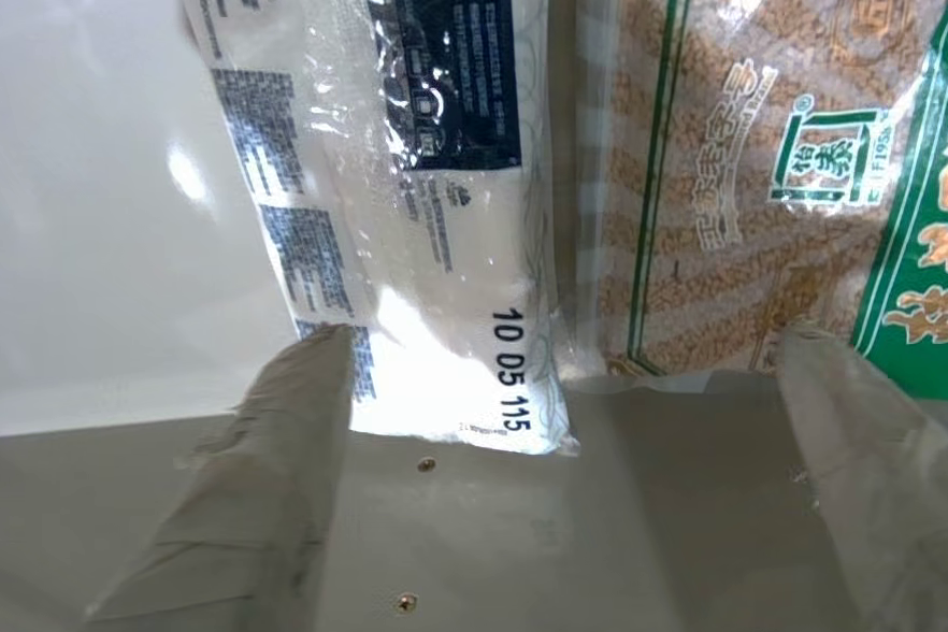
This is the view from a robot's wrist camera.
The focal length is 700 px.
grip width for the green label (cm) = 3.1
